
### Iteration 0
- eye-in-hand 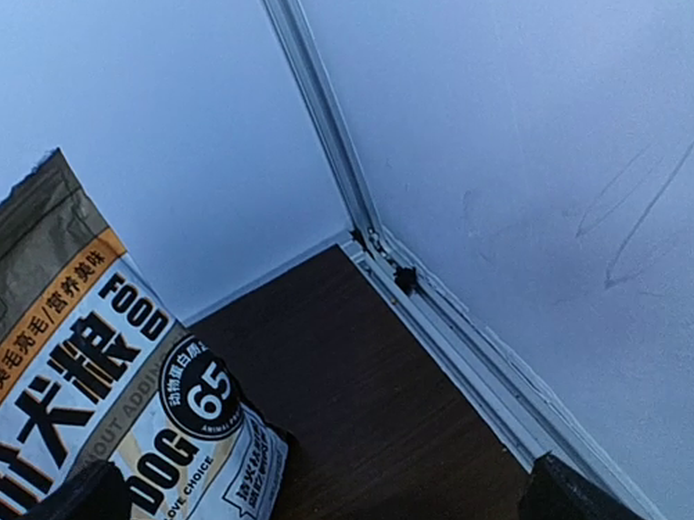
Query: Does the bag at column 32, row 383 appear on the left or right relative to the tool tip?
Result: left

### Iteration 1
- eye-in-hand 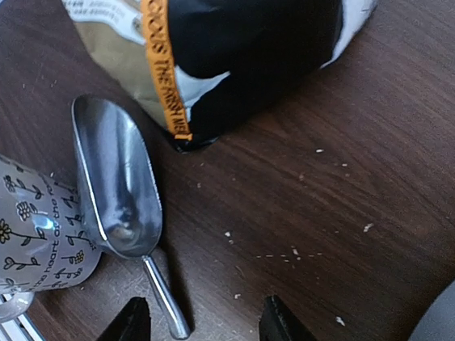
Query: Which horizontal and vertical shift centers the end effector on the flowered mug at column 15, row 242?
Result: left 9.5 cm and up 0.5 cm

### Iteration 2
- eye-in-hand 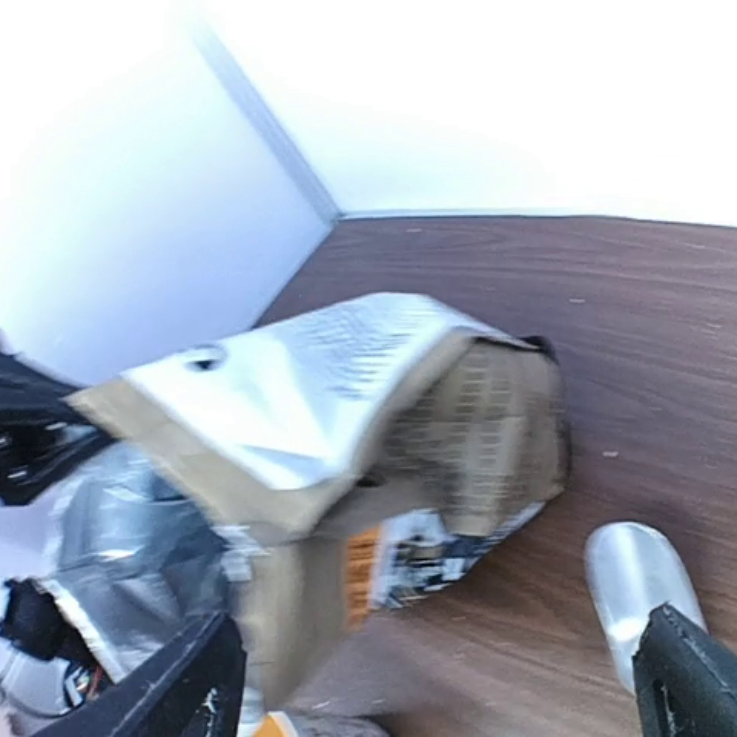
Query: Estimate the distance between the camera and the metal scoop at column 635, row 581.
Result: 27.4 cm

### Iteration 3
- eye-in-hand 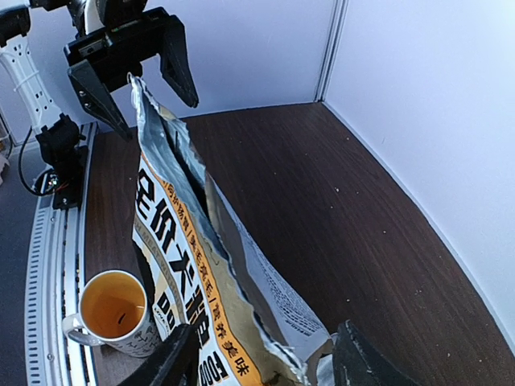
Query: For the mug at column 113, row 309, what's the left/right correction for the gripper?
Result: left 21.2 cm
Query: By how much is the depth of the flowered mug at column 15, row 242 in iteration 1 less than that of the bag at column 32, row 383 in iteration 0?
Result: 10.2 cm
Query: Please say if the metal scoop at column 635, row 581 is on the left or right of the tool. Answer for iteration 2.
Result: right
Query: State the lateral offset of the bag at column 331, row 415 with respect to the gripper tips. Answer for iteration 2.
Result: left 4.3 cm
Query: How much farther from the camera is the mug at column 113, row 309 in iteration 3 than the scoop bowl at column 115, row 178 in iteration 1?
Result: 14.9 cm
